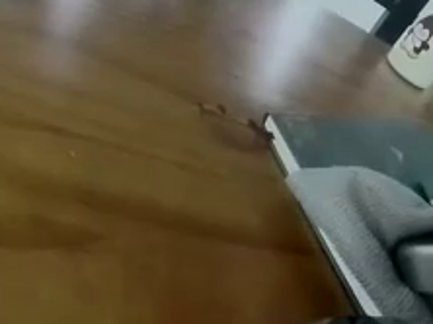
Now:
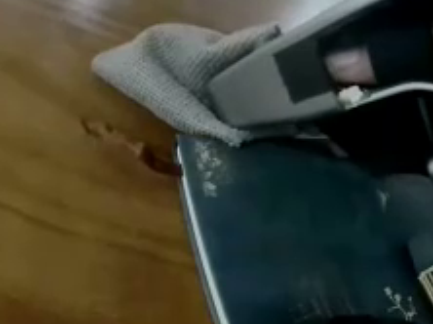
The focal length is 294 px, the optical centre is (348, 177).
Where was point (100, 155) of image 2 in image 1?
[209, 126]
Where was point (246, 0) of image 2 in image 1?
[260, 12]
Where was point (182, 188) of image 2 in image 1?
[272, 145]
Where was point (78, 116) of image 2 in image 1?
[185, 100]
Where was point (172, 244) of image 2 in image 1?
[271, 180]
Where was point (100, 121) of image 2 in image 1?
[201, 104]
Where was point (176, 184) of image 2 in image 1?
[264, 144]
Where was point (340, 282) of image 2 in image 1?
hidden
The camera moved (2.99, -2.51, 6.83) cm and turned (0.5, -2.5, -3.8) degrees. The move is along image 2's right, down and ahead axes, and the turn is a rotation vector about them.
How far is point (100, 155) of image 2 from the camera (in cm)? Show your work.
Same point in image 1: (209, 126)
Lens distortion: too large to triangulate
Depth by eye ~ 10.2 cm
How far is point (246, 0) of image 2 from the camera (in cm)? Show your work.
Same point in image 1: (260, 12)
Lens distortion: too large to triangulate
Depth by eye ~ 25.3 cm
